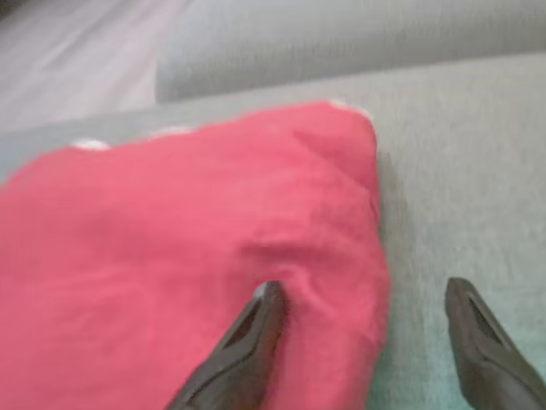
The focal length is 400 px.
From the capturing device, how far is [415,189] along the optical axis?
167mm

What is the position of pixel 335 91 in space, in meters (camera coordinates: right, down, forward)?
(0.039, -0.069, 0.256)

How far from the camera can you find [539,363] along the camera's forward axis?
0.328 feet

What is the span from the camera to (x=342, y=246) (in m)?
0.110

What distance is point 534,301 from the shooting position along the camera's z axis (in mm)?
114

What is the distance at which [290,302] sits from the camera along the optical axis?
0.106 m

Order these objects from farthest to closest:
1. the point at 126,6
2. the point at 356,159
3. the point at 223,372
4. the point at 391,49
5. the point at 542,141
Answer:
the point at 126,6
the point at 391,49
the point at 542,141
the point at 356,159
the point at 223,372

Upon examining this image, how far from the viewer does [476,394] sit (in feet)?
0.234

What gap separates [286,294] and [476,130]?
0.139m

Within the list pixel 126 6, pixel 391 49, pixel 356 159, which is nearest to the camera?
pixel 356 159

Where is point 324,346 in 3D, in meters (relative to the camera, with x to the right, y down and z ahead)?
(0.012, 0.034, 0.094)

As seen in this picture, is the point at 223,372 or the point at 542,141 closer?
the point at 223,372

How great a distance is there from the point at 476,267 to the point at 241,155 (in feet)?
0.300

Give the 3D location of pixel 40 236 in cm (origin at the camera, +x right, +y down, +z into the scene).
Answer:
(-7.5, 1.1, 14.9)

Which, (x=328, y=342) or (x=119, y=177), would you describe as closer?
(x=328, y=342)

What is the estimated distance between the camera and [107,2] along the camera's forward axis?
2215 millimetres

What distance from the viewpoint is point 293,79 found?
0.443 meters

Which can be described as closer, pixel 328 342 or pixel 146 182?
pixel 328 342

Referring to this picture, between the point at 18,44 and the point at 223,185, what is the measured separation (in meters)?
2.318

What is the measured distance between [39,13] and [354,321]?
2.745 meters

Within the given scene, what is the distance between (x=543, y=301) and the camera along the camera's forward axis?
4.44 inches

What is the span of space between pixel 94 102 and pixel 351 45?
44.42 inches

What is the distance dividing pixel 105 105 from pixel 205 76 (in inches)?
37.69
